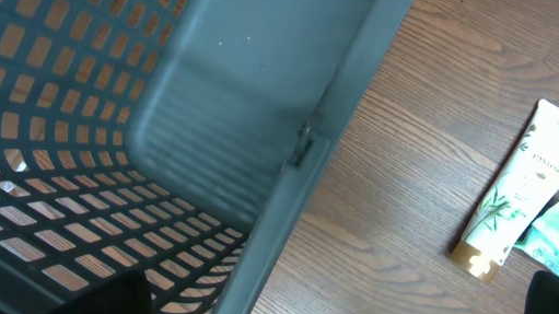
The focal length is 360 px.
side shift to align with the basket at (x=176, y=77)	21 centimeters left
L/R of the tube at (x=558, y=141) w.r.t. gripper	Right
gripper approach offset of the tube at (x=558, y=141)	29 centimeters
